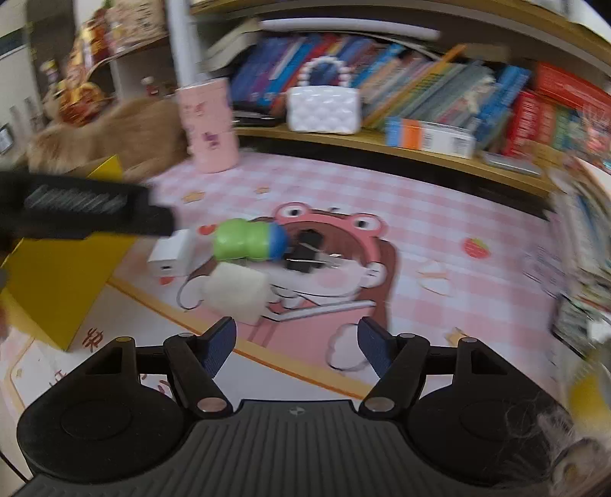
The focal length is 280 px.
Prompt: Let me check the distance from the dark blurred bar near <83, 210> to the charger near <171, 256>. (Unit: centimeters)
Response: 20.1 cm.

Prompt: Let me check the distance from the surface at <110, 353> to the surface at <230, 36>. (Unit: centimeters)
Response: 61.9 cm.

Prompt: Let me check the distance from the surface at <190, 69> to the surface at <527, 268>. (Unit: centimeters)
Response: 68.3 cm.

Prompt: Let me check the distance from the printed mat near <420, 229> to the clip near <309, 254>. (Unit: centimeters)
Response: 15.3 cm.

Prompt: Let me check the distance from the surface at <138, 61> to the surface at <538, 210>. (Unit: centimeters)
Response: 116.3 cm.

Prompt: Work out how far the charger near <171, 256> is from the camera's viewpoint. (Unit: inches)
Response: 11.1 in.

